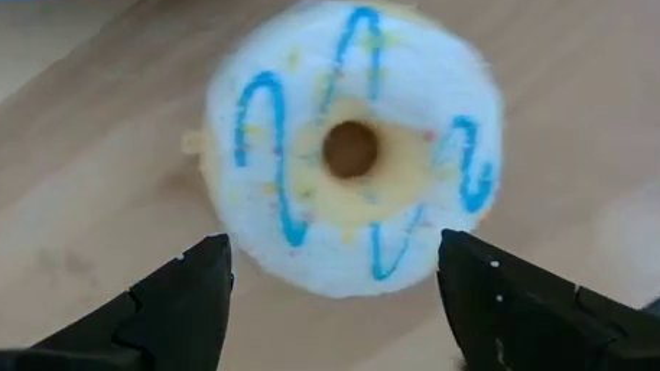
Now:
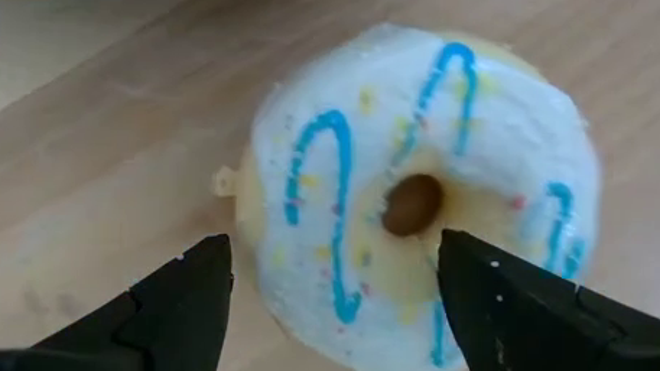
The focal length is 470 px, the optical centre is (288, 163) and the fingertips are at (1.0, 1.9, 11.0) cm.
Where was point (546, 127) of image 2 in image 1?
[445, 69]
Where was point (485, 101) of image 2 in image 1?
[391, 52]
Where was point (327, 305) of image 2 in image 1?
[277, 232]
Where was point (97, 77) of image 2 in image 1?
[80, 65]
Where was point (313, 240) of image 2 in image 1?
[260, 177]
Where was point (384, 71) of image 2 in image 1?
[305, 35]
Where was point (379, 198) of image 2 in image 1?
[313, 140]
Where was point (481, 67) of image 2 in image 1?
[384, 24]
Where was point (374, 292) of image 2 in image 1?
[318, 219]
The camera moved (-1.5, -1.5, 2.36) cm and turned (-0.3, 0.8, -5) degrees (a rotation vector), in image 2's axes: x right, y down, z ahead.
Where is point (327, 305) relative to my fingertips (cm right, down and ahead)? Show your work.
Match in image 1: (277, 232)
Lens distortion: small
Corrected for the turn = (277, 232) rotated by (0.3, -0.8, 5) degrees = (265, 228)
Parallax in y = 228 - 305 = -77 px
Pixels from centre = 228 - 163 = 65 px
Depth = (focal length × move down - pixels from centre × move ahead) / parallax = (470 × (-1.5) - 65 × 2.36) / (-77) = (-705 - 153.4) / (-77) = -858.4 / (-77) = 11.1 cm
Right of the camera = (x - centre x) × depth / focal length = (327 - 288) × 11.1 / 470 = 0.9 cm
Down from the camera = (y - centre y) × depth / focal length = (305 - 163) × 11.1 / 470 = 3.4 cm
From the fingertips = (right, down, depth) - fingertips = (0.9, 3.4, 11.1) - (1.0, 1.9, 11.0) = (-0.1, 1.5, 0.1) cm
Would closing now pinch that exact spot? maybe
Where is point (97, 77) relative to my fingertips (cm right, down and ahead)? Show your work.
Match in image 1: (80, 65)
Lens distortion: small
Corrected for the turn = (80, 65) rotated by (0.3, -0.8, 5) degrees = (81, 44)
Parallax in y = 44 - 77 = -33 px
Pixels from centre = 44 - 163 = -119 px
Depth = (focal length × move down - pixels from centre × move ahead) / parallax = (470 × (-1.5) - (-119) × 2.36) / (-33) = (-705 - (-280.84)) / (-33) = -424.16 / (-33) = 12.9 cm
Right of the camera = (x - centre x) × depth / focal length = (97 - 288) × 12.9 / 470 = -5.2 cm
Down from the camera = (y - centre y) × depth / focal length = (77 - 163) × 12.9 / 470 = -2.4 cm
From the fingertips = (right, down, depth) - fingertips = (-5.2, -2.4, 12.9) - (1.0, 1.9, 11.0) = (-6.2, -4.3, 1.9) cm
Would closing now pinch that exact spot? no
